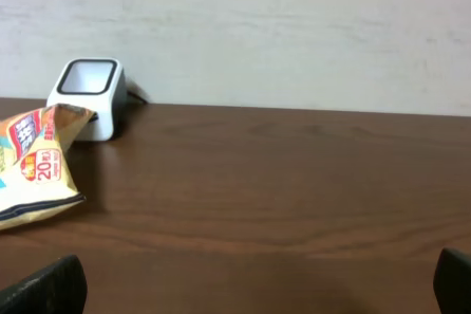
Q1. What distance is the yellow snack bag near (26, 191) from the camera at? Answer in millimeters. Number only.
A1. 303

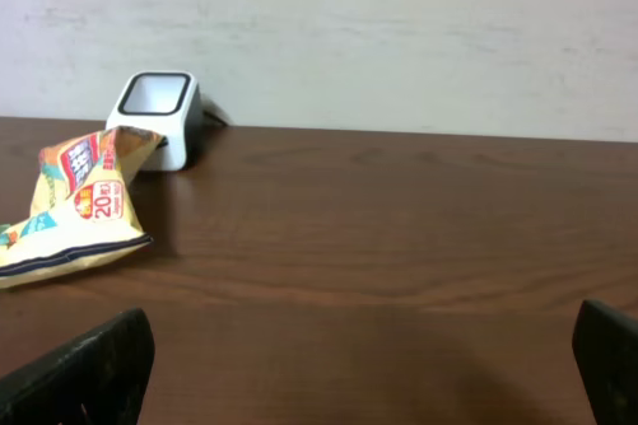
Q2. What distance is the yellow snack bag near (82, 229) from the camera at? Answer in millimeters. Number only.
A2. 304

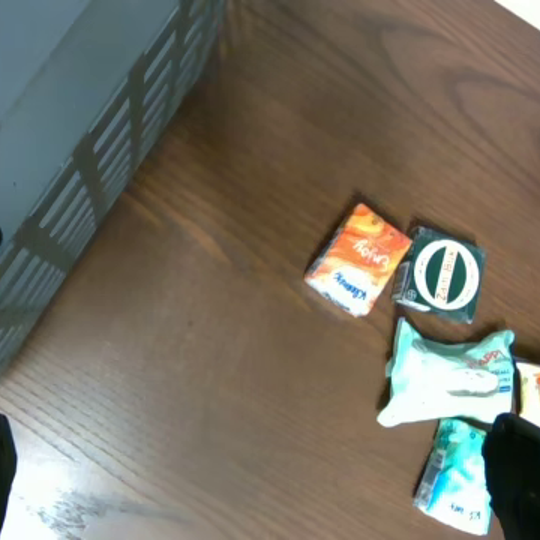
Q3. What distance is the packet near (453, 380) from the camera at? Answer in millimeters. Number only.
A3. 366

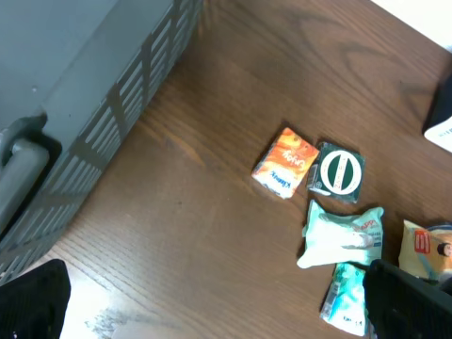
Q4. What distance is the packet near (444, 250) from the camera at? Answer in millimeters. Number only.
A4. 373

